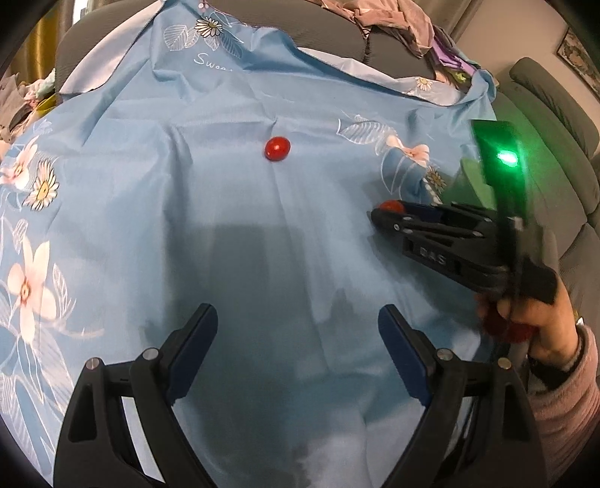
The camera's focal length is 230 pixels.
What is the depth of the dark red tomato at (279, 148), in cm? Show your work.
True size ~ 2.6 cm
Endpoints: (264, 148), (290, 148)
Apparent size = 290 - 264 = 26 px
Distance = focal length * true size / apparent size = 230 * 2.6 / 26 = 23.0 cm
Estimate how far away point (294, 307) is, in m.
0.16
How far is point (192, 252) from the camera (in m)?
0.15
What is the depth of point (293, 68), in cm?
39.2
